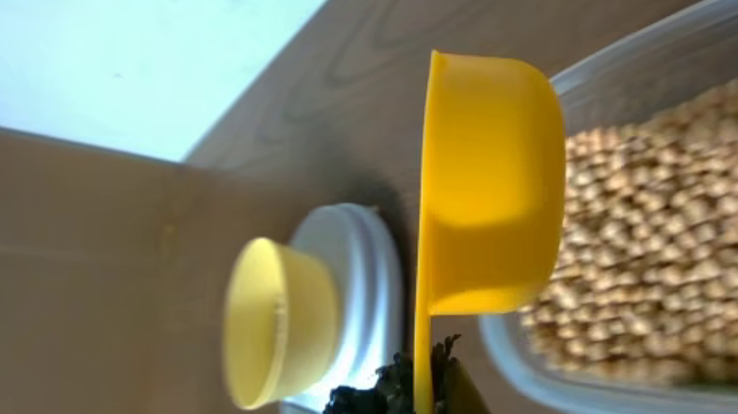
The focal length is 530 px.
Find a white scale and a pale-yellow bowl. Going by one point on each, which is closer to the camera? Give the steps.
White scale: at (342, 234), depth ≈ 37.7 cm
Pale-yellow bowl: at (303, 333), depth ≈ 33.5 cm
Depths: 33.5 < 37.7
Closer: pale-yellow bowl
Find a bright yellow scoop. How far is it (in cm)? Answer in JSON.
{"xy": [494, 125], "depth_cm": 10.3}
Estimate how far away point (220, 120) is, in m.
0.879
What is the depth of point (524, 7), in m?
0.318
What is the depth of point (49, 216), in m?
0.986
